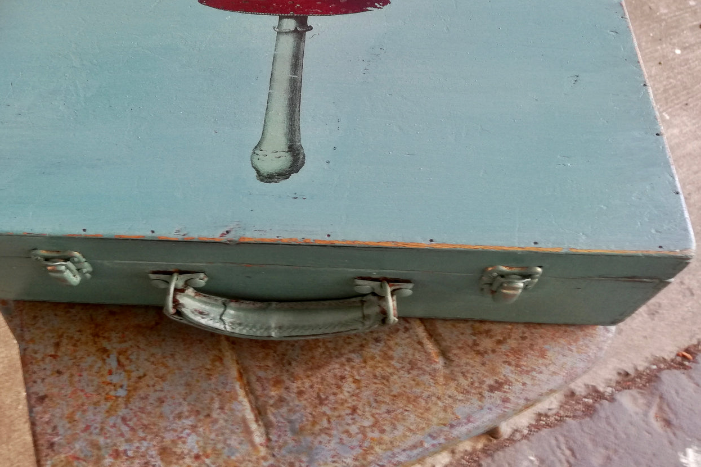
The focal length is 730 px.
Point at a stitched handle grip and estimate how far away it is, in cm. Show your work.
Location: (279, 314)
Endpoints: (165, 311), (396, 318)
Size in pixels = √((396 − 165)² + (318 − 311)²) = 231 px
Physical size ≈ 12.6 cm
Distance from the camera = focal length × physical size ÷ size in pixels = 730 × 12.6 ÷ 231 = 39.8 cm
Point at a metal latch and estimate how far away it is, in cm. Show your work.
Location: (508, 281)
Endpoints: (481, 288), (542, 272)
Size in pixels = √((542 − 481)² + (288 − 272)²) = 63 px
Physical size ≈ 3.2 cm
Distance from the camera = focal length × physical size ÷ size in pixels = 730 × 3.2 ÷ 63 = 37.1 cm
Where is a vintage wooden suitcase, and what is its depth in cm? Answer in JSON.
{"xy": [314, 155], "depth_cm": 38.8}
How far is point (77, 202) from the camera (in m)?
0.38
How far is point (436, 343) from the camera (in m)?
0.43
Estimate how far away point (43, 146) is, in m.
0.40
